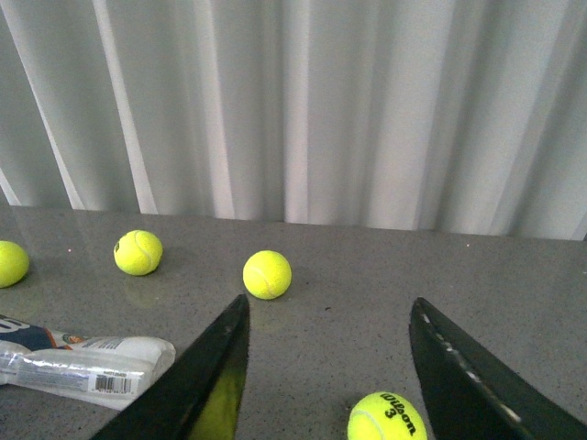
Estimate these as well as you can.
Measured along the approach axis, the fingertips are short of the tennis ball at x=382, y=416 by 4 inches.
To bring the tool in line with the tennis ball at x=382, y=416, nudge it right.
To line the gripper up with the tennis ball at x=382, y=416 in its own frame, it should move 3 inches to the right and 9 inches down.
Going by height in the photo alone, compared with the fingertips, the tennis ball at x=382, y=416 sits lower.
